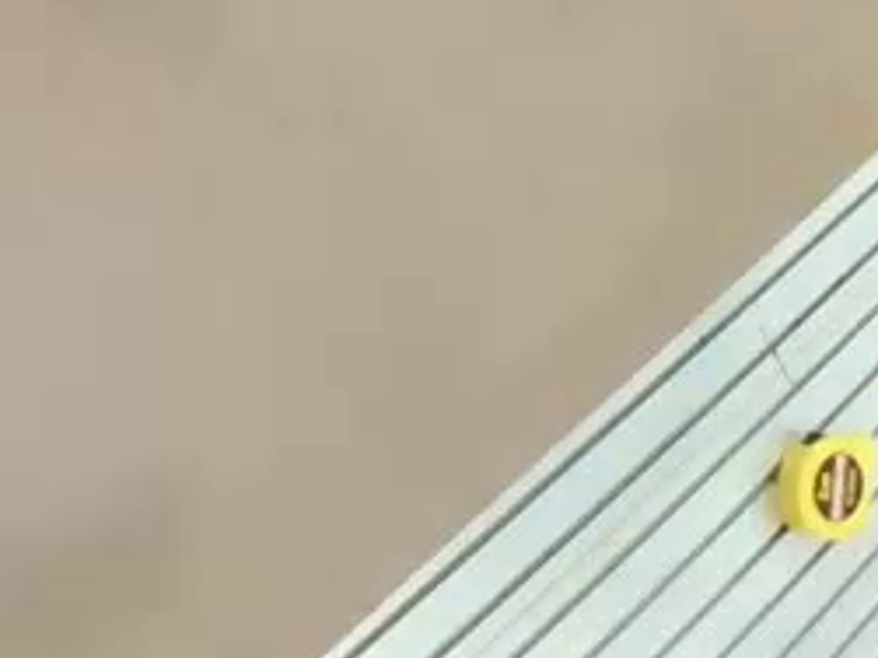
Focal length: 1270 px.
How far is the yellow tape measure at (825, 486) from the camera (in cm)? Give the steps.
Physical size ≈ 5.7 cm
Edge pixels: (825, 435), (825, 537)
Size in pixels = 537 - 435 = 102 px
Distance from the camera = focal length × physical size / size in pixels = 1270 × 5.7 / 102 = 71.0 cm
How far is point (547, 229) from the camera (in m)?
0.47
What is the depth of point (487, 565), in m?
0.62
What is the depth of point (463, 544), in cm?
61.5
